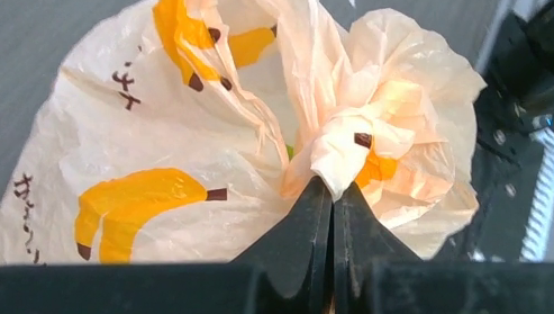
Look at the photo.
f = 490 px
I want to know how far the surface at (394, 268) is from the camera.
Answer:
Close to 3.5 cm.
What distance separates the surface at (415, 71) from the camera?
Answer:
Maybe 16.3 cm.
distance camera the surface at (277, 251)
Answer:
Its depth is about 9.1 cm.
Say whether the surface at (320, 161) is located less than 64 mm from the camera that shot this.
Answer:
Nope
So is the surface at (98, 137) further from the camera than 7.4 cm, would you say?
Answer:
Yep
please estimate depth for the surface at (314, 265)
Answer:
It's about 8.3 cm away.
